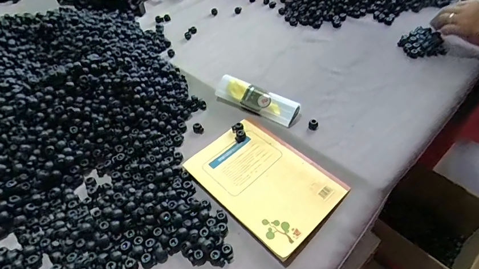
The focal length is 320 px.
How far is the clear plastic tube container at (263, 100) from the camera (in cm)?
55.9
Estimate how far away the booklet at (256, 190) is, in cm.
47.1
